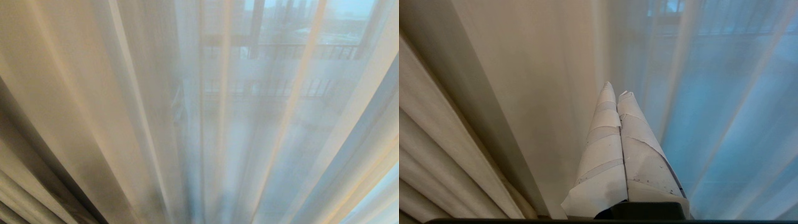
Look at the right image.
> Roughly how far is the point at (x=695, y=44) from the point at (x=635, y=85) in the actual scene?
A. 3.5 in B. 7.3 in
B. 7.3 in
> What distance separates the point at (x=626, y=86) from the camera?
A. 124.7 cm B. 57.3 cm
B. 57.3 cm
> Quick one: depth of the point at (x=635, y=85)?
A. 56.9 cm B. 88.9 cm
A. 56.9 cm
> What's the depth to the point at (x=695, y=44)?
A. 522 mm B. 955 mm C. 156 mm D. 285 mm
A. 522 mm
